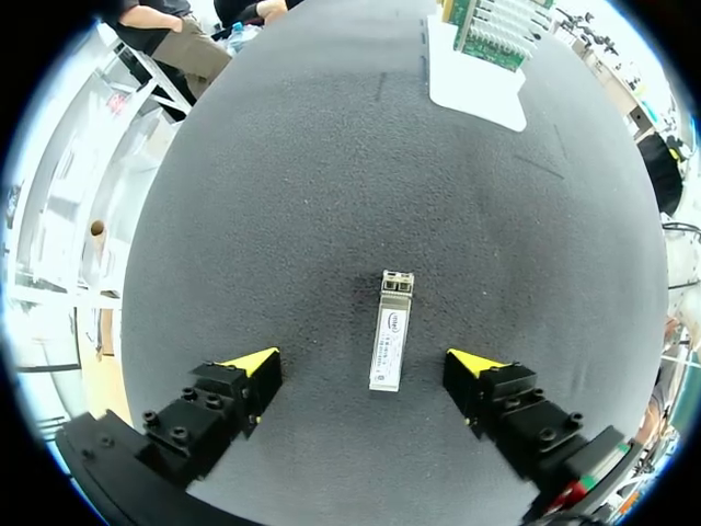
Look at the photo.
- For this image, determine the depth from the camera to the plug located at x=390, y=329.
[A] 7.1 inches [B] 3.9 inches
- [B]
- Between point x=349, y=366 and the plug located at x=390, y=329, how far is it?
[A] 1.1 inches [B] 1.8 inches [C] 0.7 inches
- [A]
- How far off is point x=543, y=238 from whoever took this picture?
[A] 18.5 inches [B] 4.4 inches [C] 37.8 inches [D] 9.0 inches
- [B]
